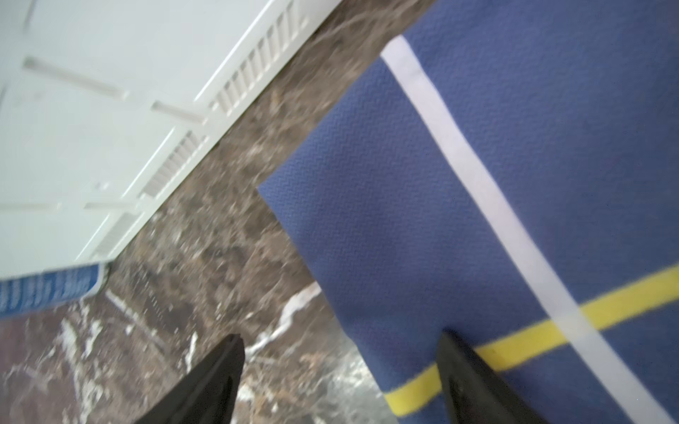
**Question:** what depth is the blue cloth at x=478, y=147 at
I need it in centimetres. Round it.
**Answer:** 9

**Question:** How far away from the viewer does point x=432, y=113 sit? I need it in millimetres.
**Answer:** 95

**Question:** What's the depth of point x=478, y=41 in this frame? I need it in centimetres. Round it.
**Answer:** 9

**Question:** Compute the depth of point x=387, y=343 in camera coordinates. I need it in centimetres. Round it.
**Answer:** 11

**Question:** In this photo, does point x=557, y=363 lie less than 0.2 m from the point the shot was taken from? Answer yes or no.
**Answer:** Yes

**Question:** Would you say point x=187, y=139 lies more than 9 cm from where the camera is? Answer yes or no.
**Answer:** Yes

